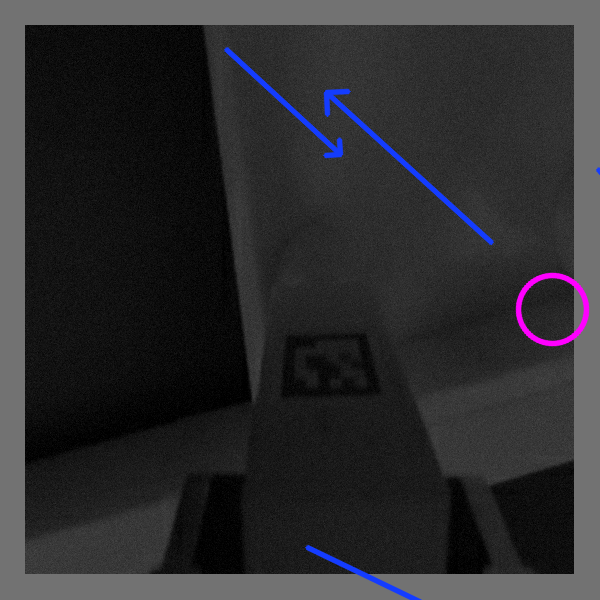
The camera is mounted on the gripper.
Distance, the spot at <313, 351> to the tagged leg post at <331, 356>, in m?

0.004 m

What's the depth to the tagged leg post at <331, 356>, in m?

0.085 m

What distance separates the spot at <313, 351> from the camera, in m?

0.086 m

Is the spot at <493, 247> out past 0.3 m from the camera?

nope

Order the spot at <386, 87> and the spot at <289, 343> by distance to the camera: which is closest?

the spot at <289, 343>

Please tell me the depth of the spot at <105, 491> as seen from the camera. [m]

0.153 m

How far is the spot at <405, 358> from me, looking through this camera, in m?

0.157 m

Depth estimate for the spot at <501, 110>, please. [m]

0.144 m

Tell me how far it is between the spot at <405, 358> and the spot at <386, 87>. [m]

0.060 m

